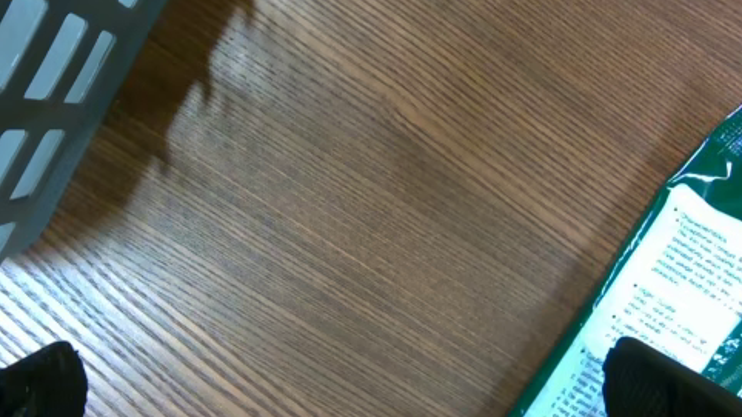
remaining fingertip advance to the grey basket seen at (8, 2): 6.2 centimeters.
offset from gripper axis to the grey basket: Left 8.4 centimeters, then up 6.1 centimeters.
